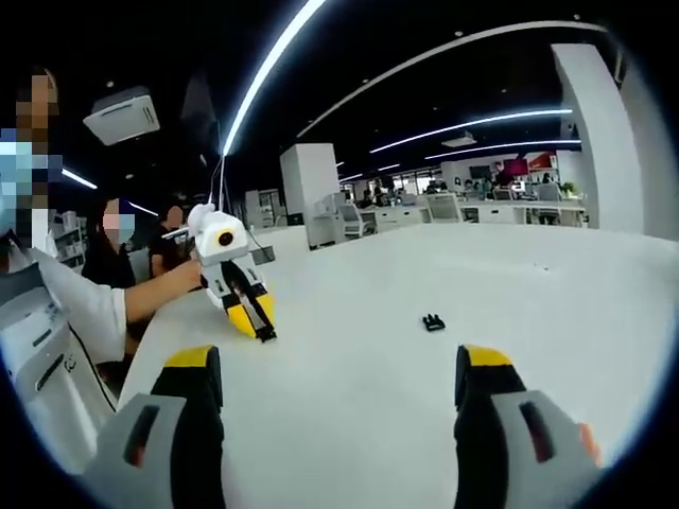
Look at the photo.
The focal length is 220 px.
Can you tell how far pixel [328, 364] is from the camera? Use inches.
Roughly 7.7 in.
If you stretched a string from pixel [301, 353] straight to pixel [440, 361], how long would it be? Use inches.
Roughly 5.5 in.
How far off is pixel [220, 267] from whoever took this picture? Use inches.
Roughly 11.9 in.
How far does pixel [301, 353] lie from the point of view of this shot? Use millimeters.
Roughly 218 mm.
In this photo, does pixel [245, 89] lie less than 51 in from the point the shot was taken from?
No.
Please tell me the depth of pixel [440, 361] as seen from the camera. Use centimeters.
Roughly 16.8 cm.
